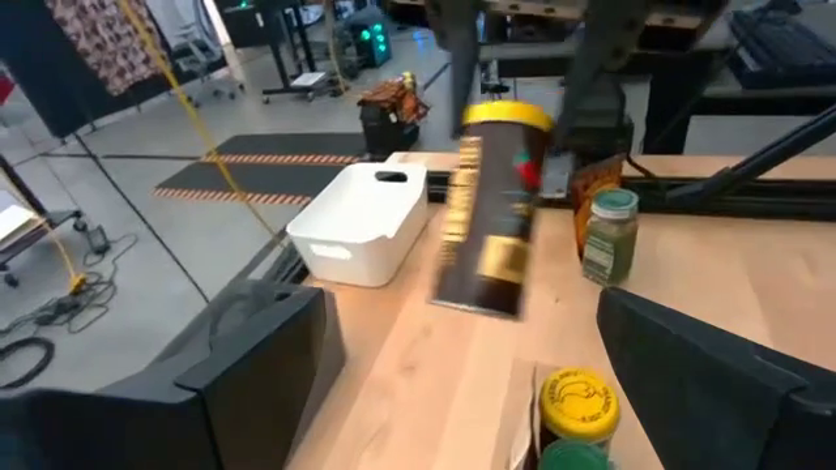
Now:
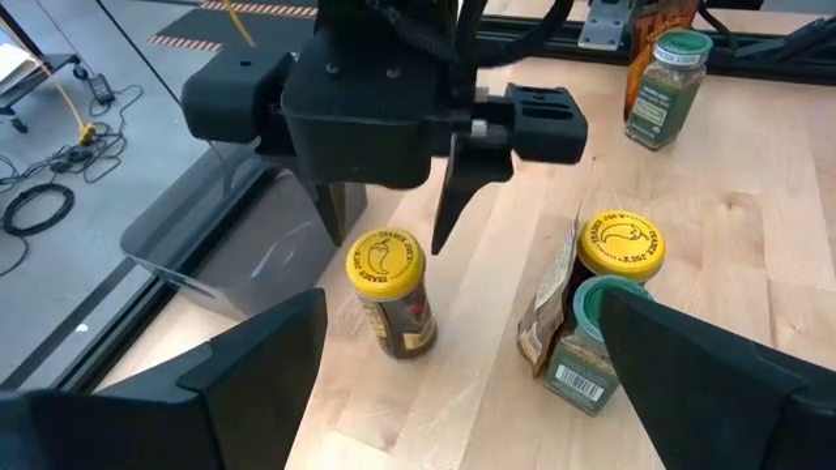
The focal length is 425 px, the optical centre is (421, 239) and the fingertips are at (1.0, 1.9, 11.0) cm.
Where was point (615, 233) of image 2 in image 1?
[571, 391]
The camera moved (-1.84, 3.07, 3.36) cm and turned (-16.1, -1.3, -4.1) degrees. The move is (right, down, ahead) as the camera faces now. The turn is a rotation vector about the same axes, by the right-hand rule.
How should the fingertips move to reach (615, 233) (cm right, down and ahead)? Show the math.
Match in image 1: (571, 391)
Lens distortion: small
Corrected for the turn = (571, 391) rotated by (16.1, 1.3, 4.1) degrees = (566, 276)
Shift in x = 566 - 615 = -49 px
Pixels from centre = 566 - 421 = 145 px
Depth = (focal length · move right - pixels from centre · move ahead) / shift = (425 · (-1.84) - 145 · 3.36) / (-49) = (-782 - 487.2) / (-49) = -1269.2 / (-49) = 25.9 cm
Right of the camera = (x - centre x) · depth / focal length = (615 - 421) · 25.9 / 425 = 11.8 cm
Down from the camera = (y - centre y) · depth / focal length = (233 - 239) · 25.9 / 425 = -0.4 cm
From the fingertips = (right, down, depth) - fingertips = (11.8, -0.4, 25.9) - (1.0, 1.9, 11.0) = (10.8, -2.3, 14.9) cm
If I closed now, would that point be between the fingertips? no
